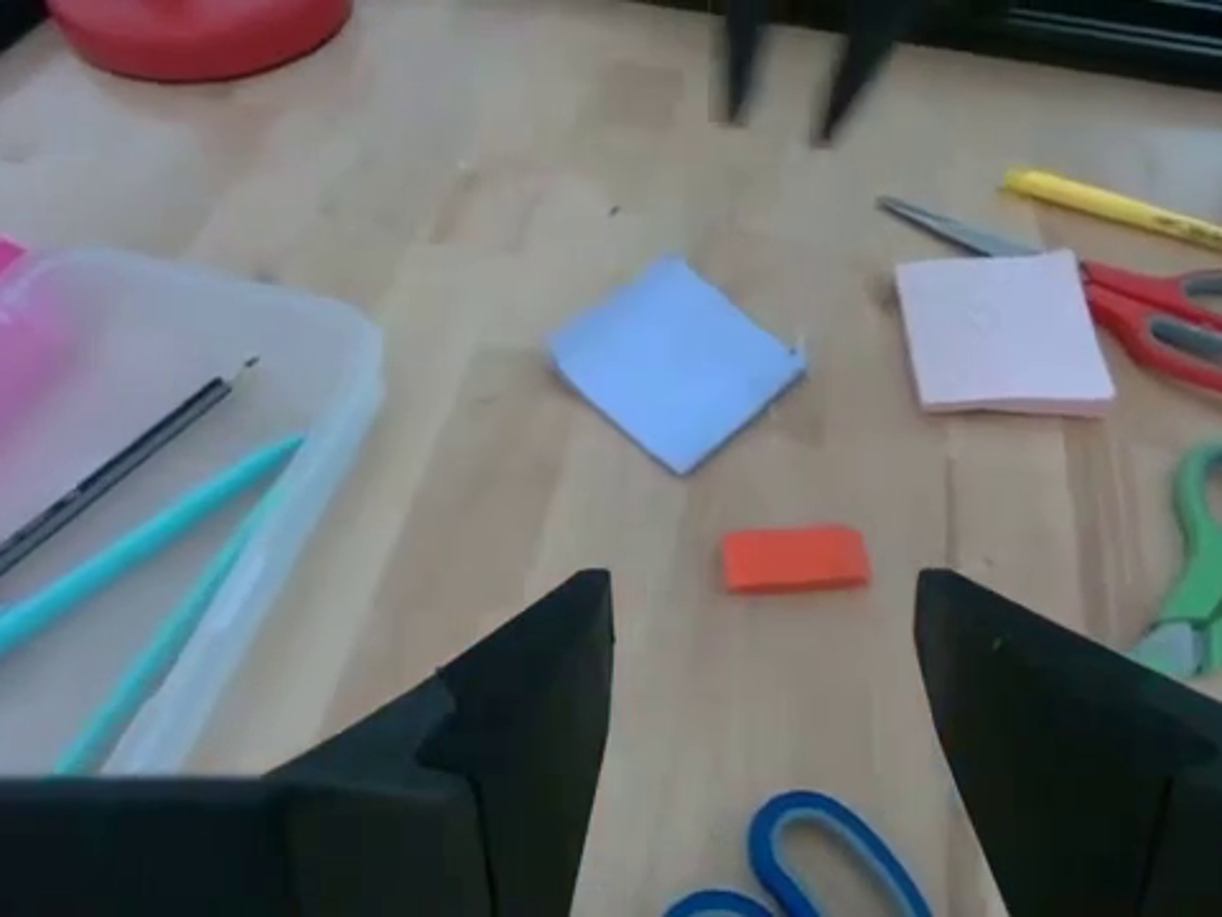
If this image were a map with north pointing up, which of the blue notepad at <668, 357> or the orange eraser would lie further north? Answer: the blue notepad
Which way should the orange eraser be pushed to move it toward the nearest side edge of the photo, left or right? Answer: right
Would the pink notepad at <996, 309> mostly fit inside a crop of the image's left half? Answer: no
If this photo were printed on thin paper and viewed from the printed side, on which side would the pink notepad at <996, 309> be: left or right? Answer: right
